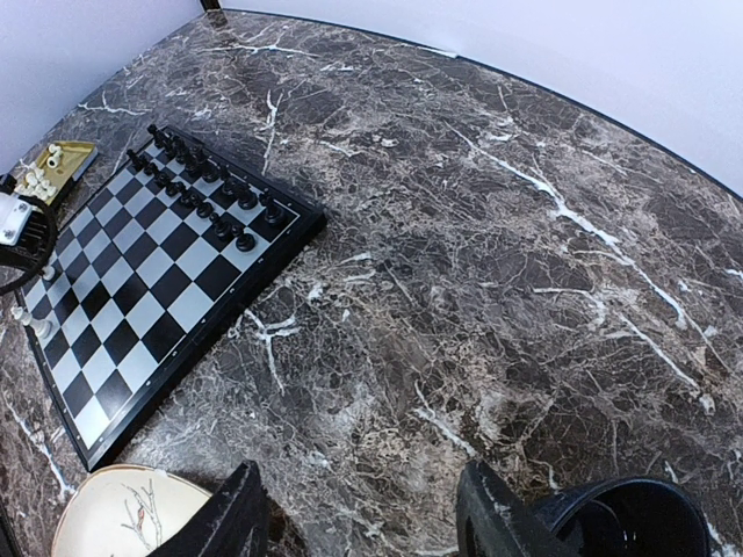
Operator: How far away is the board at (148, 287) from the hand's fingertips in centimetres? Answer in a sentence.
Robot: The gap from the gripper tips to the board is around 28.4 cm.
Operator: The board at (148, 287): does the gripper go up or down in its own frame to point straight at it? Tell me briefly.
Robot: You'd move down.
